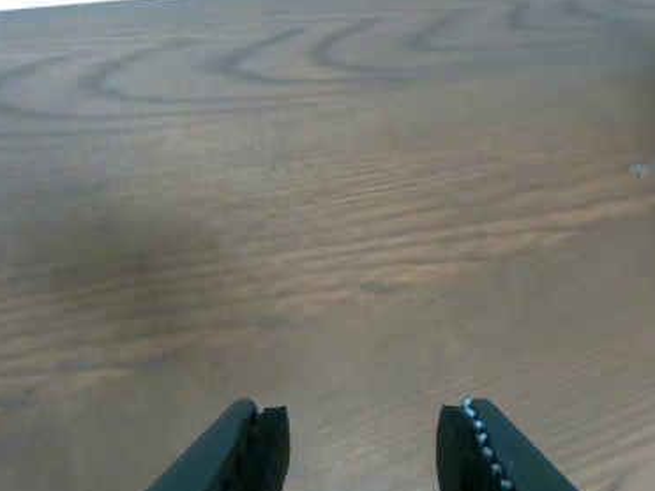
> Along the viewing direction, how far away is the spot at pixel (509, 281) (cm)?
It's 45.6 cm away.
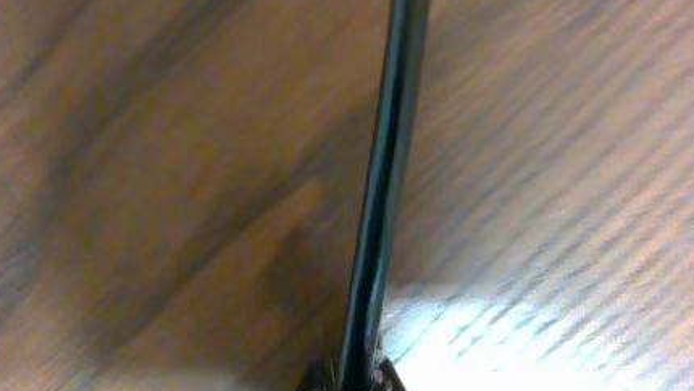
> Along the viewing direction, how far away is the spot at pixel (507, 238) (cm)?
It's 9.3 cm away.
